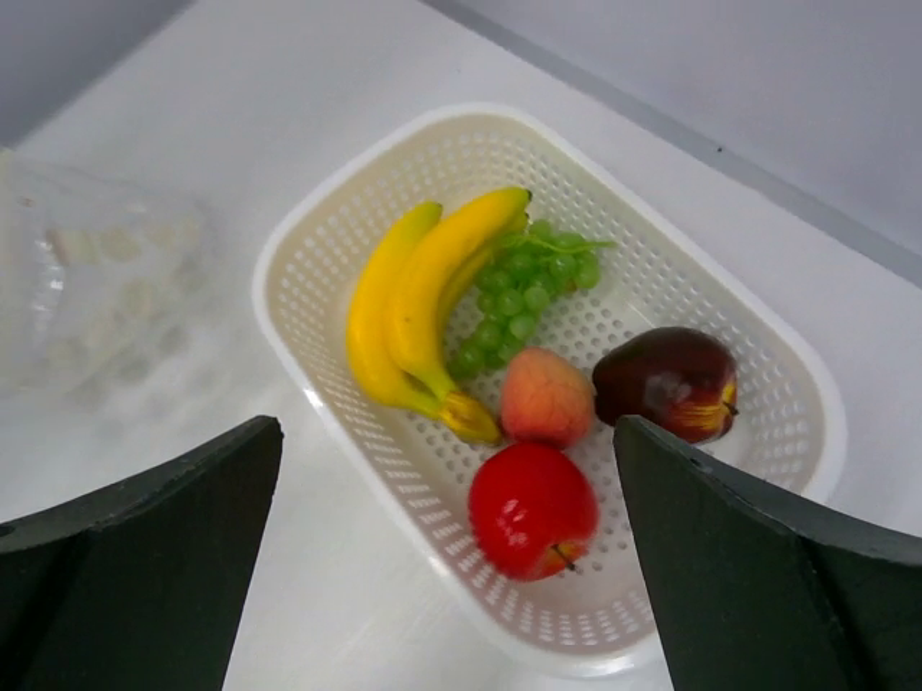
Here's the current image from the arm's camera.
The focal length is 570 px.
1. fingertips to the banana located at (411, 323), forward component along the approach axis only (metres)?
0.175 m along the approach axis.
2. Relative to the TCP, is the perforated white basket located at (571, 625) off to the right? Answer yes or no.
Yes.
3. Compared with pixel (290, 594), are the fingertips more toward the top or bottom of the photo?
The fingertips are nearer the top of the photo than pixel (290, 594).
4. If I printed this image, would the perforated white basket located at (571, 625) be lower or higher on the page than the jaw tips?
In the image, the perforated white basket located at (571, 625) appears lower than the jaw tips.
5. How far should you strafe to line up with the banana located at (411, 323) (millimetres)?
Something like 29 mm left.
